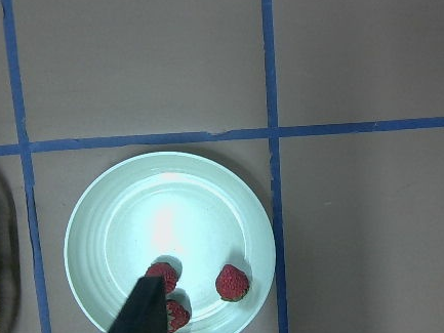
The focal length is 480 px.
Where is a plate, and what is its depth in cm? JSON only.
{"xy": [173, 215], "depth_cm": 46.2}
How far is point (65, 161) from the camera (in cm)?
45.7
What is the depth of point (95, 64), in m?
0.446
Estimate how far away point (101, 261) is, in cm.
46.4
